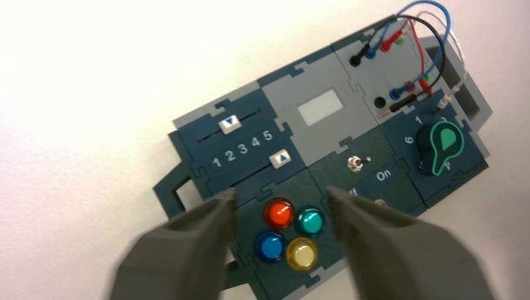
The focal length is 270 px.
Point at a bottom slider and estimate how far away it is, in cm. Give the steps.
Pixel: (281, 159)
Edges: (271, 164), (288, 154)
Size in pixels = sqrt((288 - 271)^2 + (164 - 154)^2) = 20 px
Physical size: about 2.0 cm
Distance from the camera = focal length * physical size / size in pixels = 270 * 2.0 / 20 = 27.0 cm
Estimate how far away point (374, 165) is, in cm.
30.0
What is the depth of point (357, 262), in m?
0.11
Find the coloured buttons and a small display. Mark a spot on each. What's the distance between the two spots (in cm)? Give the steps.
Coloured buttons: at (279, 214), depth: about 26.7 cm
Small display: at (324, 108), depth: about 30.2 cm
Difference in the image plane: about 12.2 cm
Depth difference = 30.2 - 26.7 = 3.5 cm
Total distance = sqrt(difference in the image plane^2 + depth difference^2) = sqrt(12.2^2 + 3.5^2) = 12.7 cm
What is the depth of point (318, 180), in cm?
28.8
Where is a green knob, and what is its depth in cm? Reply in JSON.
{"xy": [443, 147], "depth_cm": 29.2}
